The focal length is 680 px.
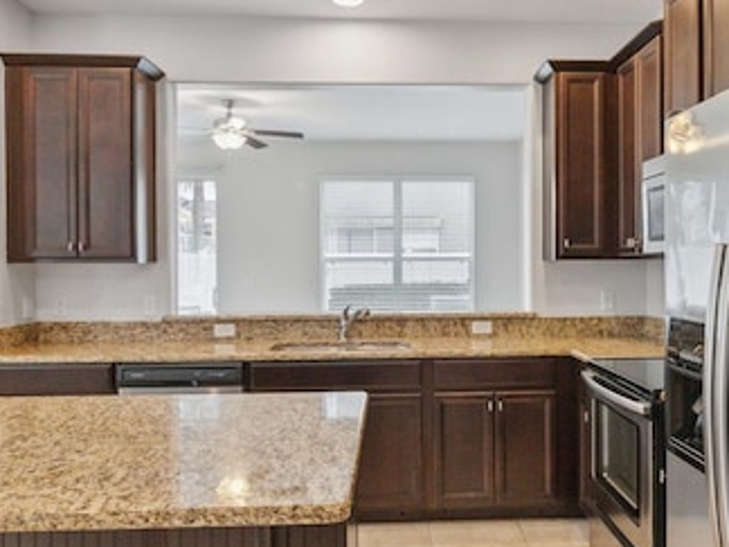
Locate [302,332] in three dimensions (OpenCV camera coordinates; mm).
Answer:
(-356, 350, 4081)

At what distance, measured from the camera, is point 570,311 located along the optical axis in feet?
13.2

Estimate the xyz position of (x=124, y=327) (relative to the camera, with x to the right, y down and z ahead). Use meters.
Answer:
(-1.38, 0.32, 4.08)

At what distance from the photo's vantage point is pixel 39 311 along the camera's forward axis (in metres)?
4.09

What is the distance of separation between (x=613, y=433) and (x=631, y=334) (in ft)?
4.63

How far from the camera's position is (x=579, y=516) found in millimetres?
3534

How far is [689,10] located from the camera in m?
2.43

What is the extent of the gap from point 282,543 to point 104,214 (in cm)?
281

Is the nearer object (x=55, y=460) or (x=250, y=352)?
(x=55, y=460)

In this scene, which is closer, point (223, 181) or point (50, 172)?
point (50, 172)

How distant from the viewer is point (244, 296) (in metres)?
7.35

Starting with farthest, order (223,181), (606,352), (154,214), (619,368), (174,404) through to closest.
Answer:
(223,181) → (154,214) → (606,352) → (619,368) → (174,404)

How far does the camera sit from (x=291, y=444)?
5.33ft

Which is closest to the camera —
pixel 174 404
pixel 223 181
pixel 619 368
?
pixel 174 404

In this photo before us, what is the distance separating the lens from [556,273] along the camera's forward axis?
13.2 ft

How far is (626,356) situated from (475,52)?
2028 millimetres

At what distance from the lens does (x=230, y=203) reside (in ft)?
24.0

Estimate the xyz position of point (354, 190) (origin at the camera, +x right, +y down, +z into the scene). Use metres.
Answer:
(-0.09, -0.89, 7.36)

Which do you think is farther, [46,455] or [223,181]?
[223,181]

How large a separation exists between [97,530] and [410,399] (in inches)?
92.9

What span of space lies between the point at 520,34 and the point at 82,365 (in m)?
3.03

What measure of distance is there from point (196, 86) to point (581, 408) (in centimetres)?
286

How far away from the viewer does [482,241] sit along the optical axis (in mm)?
7365
